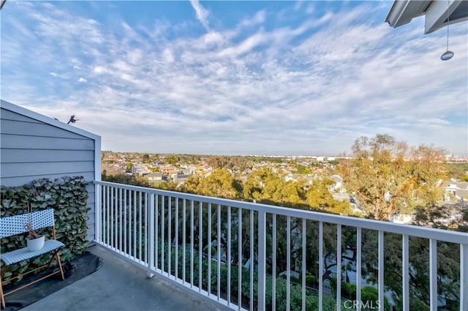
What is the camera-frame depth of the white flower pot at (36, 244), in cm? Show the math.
Edges: (26, 243), (44, 243)
Physical size across the line of sight ≈ 18.9 cm
Apparent size = 44 − 26 = 18 px
Focal length ≈ 210 px
Distance from the camera = focal length × physical size ÷ apparent size = 210 × 18.9 ÷ 18 = 220.5 cm
